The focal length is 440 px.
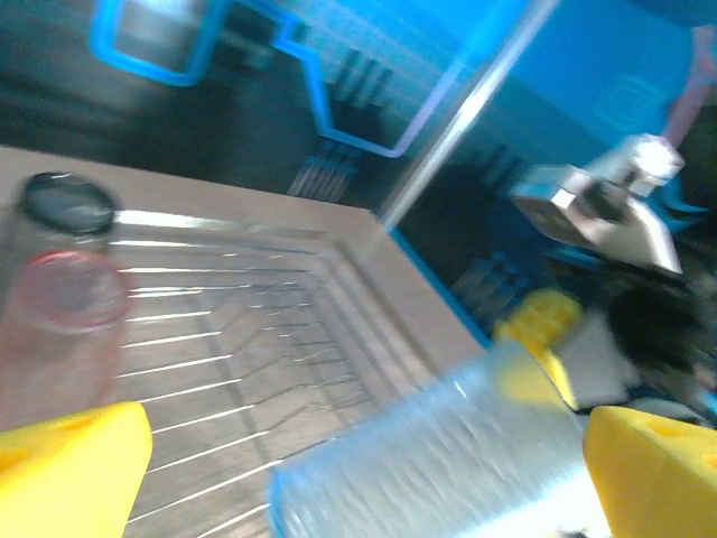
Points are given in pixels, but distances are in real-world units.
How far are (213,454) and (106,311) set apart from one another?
20.4 cm

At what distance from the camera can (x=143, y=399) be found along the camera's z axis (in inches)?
15.60

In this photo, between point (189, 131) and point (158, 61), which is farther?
point (189, 131)

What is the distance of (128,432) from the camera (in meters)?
0.086

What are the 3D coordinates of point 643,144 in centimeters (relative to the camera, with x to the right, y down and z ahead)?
(13.7, -6.0, 20.7)

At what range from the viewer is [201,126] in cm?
66.3

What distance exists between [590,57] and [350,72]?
1.425ft

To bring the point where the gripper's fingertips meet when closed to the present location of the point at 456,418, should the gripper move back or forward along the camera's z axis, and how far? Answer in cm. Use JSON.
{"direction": "forward", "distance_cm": 11.8}

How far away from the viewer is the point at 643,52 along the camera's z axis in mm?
716

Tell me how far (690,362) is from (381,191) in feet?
2.761

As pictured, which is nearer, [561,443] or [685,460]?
[685,460]

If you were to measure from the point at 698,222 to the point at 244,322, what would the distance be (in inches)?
17.96

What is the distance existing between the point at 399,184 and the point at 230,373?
0.676m

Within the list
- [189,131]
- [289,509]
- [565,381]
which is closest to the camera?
[289,509]

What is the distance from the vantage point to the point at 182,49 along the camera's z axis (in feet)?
1.879

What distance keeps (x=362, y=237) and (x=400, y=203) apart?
0.172 meters

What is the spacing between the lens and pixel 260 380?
0.488 m

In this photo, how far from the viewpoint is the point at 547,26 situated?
32.53 inches

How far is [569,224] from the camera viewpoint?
0.228 m

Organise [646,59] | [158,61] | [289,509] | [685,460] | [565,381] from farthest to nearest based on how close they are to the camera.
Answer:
[646,59], [158,61], [565,381], [289,509], [685,460]

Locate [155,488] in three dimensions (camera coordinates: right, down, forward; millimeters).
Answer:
(-164, 177, 348)

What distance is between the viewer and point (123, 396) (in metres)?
0.389

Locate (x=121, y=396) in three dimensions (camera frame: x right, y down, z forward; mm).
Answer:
(-212, 115, 388)

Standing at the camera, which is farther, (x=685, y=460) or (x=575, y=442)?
(x=575, y=442)

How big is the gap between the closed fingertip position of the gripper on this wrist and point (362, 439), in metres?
0.130

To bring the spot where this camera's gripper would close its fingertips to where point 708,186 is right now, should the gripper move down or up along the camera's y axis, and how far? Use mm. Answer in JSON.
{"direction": "up", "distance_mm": 79}

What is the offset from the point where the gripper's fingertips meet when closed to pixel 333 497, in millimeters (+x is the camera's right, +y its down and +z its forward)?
(-13, 70, 105)
